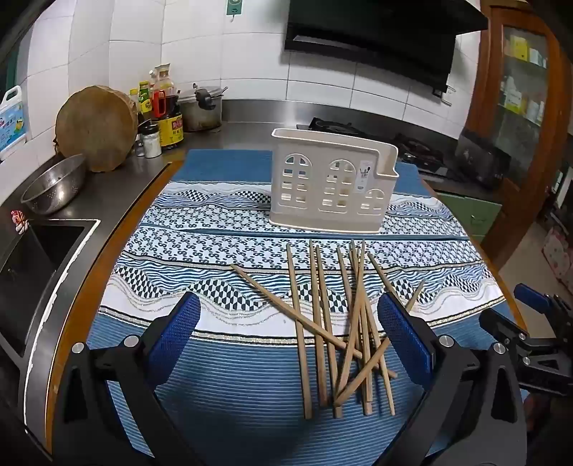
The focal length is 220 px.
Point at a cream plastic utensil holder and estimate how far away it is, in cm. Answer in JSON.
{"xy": [330, 183], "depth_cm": 30.4}
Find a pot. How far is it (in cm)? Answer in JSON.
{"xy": [202, 108], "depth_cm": 70.1}
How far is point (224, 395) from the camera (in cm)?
16.5
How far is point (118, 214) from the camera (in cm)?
37.7
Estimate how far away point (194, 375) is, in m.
0.176
